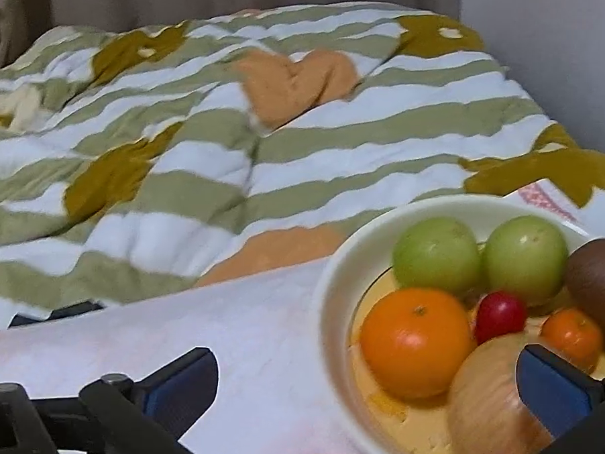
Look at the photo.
> How far is the red cherry tomato from where the picture was taken?
(a) 263 mm
(b) 166 mm
a
> check: width of the small orange fruit near [418, 339] < 33 mm?
(a) No
(b) Yes
a
> Checking: how far is the red cherry tomato near [500, 315] from the small orange fruit near [418, 339]?
(a) 12 mm
(b) 54 mm
(c) 25 mm
b
> Report the depth value at the small orange fruit near [418, 339].
(a) 112 mm
(b) 163 mm
(c) 237 mm
(d) 77 mm
c
